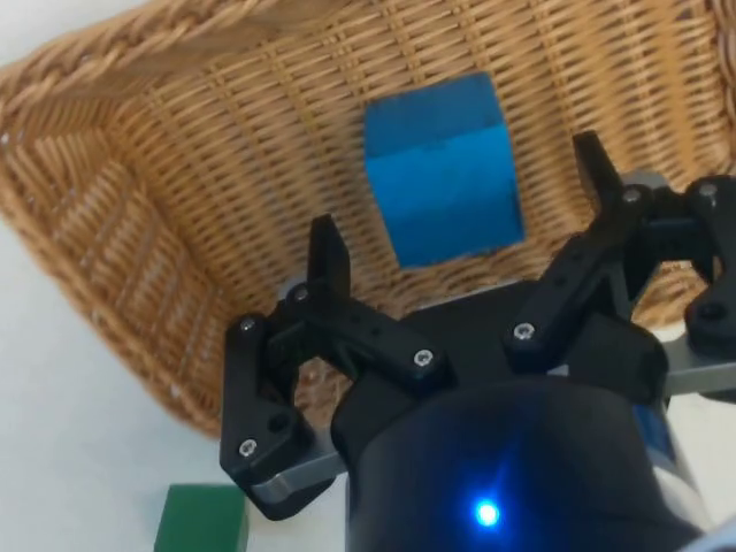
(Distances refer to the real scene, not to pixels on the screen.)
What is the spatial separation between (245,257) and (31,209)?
0.315ft

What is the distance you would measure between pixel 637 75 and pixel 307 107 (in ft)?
0.433

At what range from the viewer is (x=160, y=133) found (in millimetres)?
292

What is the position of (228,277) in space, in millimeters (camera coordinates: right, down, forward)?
(-68, -5, 334)

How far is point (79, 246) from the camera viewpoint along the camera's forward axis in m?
0.275

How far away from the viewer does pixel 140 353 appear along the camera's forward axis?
29.6cm

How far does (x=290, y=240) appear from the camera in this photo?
0.323 meters

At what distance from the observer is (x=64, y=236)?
10.64 inches

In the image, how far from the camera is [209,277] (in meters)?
0.335

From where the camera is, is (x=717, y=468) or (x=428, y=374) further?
(x=717, y=468)

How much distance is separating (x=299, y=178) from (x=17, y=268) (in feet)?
0.500

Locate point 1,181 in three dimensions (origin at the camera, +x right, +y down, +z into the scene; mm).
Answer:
(-130, -38, 249)

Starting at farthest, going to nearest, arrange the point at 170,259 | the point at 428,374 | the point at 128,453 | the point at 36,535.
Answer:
the point at 36,535 → the point at 128,453 → the point at 170,259 → the point at 428,374

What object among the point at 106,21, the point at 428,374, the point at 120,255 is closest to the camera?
the point at 428,374

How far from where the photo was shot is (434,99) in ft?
0.879

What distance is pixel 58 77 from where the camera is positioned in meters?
0.230

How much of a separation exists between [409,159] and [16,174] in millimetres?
141

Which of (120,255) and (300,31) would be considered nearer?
(300,31)

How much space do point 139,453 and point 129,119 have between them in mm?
227

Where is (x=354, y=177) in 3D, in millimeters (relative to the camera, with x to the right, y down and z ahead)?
(-7, -48, 304)

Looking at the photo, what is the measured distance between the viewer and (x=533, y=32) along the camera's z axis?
0.269 meters

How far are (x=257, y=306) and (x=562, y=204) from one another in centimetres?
15.3
